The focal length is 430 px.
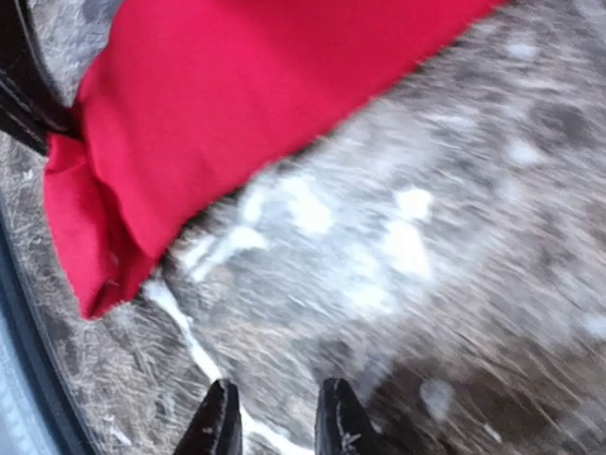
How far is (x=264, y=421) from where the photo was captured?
0.113 metres

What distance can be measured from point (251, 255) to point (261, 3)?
0.063 metres

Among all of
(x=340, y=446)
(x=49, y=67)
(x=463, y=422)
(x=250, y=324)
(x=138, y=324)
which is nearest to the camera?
(x=340, y=446)

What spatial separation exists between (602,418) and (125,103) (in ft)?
0.485

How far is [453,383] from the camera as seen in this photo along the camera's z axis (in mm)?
85

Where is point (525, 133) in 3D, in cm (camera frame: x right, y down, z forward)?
(4.3, -1.8, 7.5)

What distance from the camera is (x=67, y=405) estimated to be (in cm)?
18.1

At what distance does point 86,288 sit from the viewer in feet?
0.404

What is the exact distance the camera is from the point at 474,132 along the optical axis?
0.265 feet

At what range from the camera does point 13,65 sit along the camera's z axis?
0.103 m

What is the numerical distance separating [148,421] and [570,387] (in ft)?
0.454

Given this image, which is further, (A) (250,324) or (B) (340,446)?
(A) (250,324)

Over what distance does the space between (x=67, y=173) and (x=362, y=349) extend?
11.1cm

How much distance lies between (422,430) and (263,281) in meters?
0.054

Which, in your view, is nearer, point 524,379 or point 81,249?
point 524,379

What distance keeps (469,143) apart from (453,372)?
0.155 ft

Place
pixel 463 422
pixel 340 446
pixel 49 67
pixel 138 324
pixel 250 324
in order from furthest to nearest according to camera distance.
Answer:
1. pixel 49 67
2. pixel 138 324
3. pixel 250 324
4. pixel 463 422
5. pixel 340 446

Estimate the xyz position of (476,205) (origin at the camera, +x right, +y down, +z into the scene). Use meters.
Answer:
(0.034, -0.005, 0.081)

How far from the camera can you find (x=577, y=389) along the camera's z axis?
0.232 ft

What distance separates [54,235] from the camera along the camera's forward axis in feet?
0.432

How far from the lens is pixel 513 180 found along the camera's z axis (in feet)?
0.253

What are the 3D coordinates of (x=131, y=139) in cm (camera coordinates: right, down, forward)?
(-5.1, -2.7, 12.1)

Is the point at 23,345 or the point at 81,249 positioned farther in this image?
the point at 23,345
